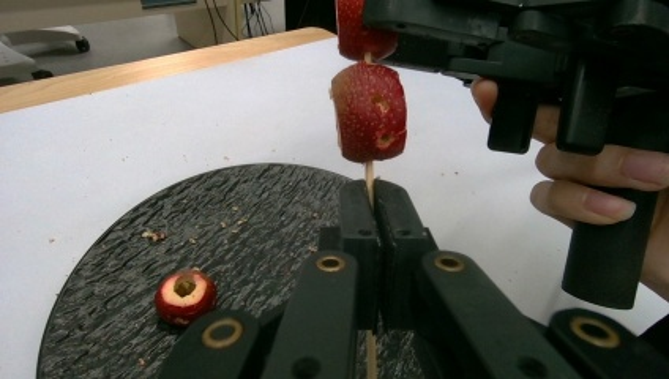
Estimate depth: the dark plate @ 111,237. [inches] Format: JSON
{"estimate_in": 7.8}
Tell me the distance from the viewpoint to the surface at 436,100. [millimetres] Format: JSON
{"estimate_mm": 426}
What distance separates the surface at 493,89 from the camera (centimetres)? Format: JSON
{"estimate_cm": 14.2}
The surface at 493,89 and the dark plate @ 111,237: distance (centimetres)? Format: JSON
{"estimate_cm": 21.6}
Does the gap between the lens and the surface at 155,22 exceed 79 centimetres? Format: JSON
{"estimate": true}
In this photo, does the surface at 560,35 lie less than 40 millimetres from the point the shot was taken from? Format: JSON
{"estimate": false}
